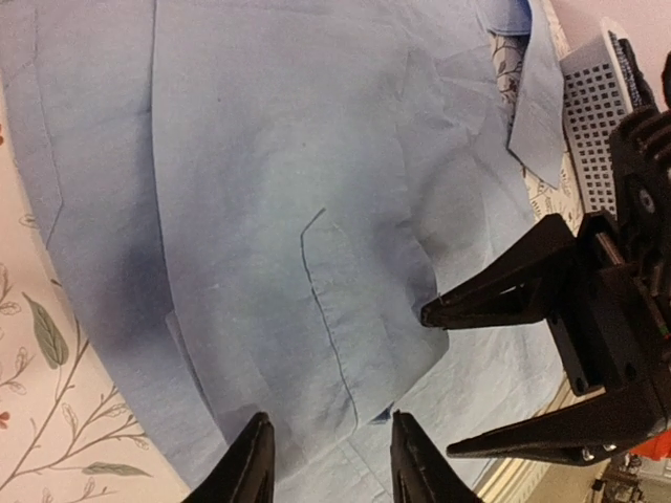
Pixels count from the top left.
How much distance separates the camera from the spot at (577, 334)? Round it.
6 inches, roughly.
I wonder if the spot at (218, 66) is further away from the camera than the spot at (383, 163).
Nope.
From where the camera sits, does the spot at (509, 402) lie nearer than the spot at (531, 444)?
Nope.
